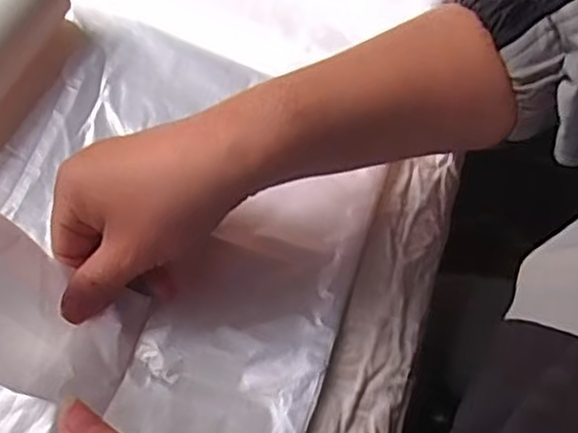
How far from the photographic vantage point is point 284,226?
1.198 feet

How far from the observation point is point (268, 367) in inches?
13.13

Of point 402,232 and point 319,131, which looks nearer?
point 319,131

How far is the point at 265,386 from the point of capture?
0.329 m

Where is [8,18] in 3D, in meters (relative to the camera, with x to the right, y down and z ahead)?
(-0.148, -0.105, 0.346)

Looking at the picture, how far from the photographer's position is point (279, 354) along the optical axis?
337 mm

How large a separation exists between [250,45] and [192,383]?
0.655 ft

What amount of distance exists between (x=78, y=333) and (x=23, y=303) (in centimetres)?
3.4

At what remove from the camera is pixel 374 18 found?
421 millimetres

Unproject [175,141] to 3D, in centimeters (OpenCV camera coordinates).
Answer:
(-4.9, -3.2, 28.8)

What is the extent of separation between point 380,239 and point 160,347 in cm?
12.8

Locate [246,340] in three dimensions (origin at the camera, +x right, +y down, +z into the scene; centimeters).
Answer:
(-2.1, 6.0, 33.9)

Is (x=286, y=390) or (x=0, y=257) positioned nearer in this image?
(x=0, y=257)

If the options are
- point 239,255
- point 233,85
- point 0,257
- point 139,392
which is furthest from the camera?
point 233,85

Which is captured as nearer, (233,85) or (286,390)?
(286,390)

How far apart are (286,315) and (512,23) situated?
17.0 cm

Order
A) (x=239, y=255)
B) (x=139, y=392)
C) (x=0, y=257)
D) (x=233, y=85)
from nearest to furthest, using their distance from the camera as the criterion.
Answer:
(x=0, y=257) < (x=139, y=392) < (x=239, y=255) < (x=233, y=85)

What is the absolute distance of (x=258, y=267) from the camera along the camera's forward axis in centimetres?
35.4

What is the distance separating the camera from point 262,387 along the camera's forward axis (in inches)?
12.95

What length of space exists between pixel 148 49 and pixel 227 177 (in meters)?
0.151

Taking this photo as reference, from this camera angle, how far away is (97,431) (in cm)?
24.5

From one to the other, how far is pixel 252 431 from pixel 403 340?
0.090m

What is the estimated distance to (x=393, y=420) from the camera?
1.124 ft
